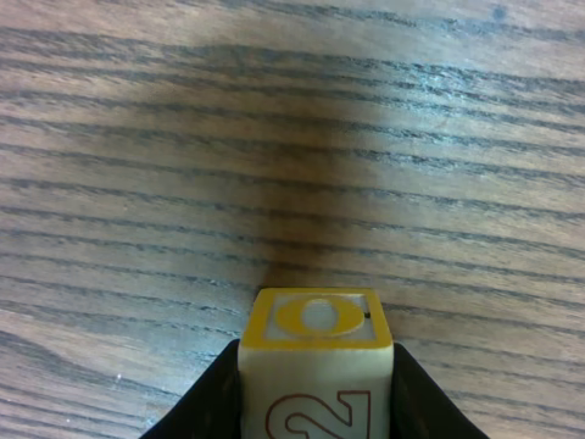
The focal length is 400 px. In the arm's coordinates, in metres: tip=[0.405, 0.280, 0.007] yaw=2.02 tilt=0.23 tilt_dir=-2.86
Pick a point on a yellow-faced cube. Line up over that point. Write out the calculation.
Yellow-faced cube: pixel (316, 345)
Spot straight below the gripper: (327, 363)
Offset right in the image ≈ -0.003 m
Offset up in the image ≈ 0.014 m
Image right, in the arm's axes = (cos(yaw), sin(yaw)) = (cos(2.02), sin(2.02)) = (-0.434, 0.901)
Image up, in the arm's axes = (-sin(yaw), cos(yaw)) = (-0.901, -0.434)
Move = offset right · image right + offset up · image up = -0.003 · (-0.434, 0.901) + 0.014 · (-0.901, -0.434) = (-0.011, -0.009) m
Target = tip + move = (0.405, 0.280) + (-0.011, -0.009) = (0.394, 0.271) m
Length of the move = √((-0.011)² + (-0.009)²) = 0.014 m
Lined up before moving (within 0.02 m)? 0.014 < 0.02, so yes
